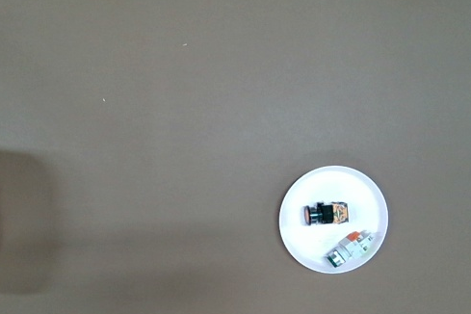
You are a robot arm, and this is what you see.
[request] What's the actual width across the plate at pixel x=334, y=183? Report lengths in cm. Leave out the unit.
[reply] 18
